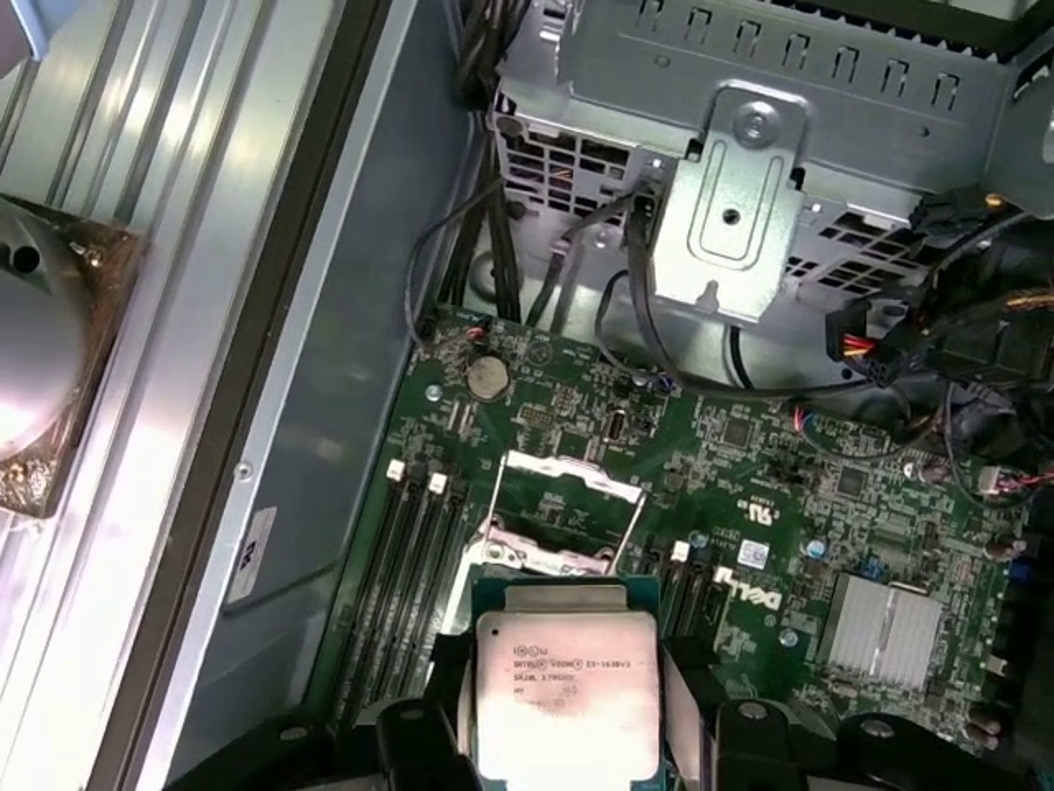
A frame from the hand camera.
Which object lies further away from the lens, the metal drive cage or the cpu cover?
cpu cover

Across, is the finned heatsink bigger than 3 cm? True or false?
True

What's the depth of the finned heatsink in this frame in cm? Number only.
29.3

